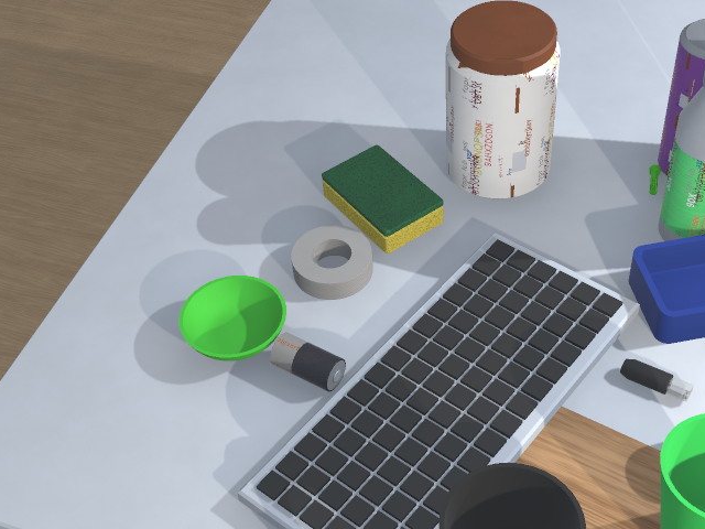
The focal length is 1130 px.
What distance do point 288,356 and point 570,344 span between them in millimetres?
203

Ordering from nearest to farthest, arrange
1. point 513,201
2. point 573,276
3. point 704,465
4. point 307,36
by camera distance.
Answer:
point 704,465, point 573,276, point 513,201, point 307,36

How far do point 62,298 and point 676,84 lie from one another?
51.4cm

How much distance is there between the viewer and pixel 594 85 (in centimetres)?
104.0

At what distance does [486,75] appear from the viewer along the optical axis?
0.85 meters

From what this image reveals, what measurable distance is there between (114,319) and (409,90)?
1.176 ft

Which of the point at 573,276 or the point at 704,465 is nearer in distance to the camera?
the point at 704,465

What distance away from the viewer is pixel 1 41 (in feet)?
7.42

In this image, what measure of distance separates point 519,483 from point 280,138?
457 mm

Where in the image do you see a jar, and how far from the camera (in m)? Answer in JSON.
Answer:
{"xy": [500, 98], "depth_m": 0.861}

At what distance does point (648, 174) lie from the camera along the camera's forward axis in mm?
954

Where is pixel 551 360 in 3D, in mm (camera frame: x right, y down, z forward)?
(141, 68, 803)

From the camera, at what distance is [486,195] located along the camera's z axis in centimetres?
93.7

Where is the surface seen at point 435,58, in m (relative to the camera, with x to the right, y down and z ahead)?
(0.080, -0.197, 1.083)

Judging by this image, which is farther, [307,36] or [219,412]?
[307,36]

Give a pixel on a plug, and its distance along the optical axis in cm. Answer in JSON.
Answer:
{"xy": [655, 379], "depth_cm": 79.3}

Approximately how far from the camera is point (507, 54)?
0.84 meters

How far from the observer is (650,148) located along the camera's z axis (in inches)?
38.46

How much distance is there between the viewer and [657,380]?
2.601 feet
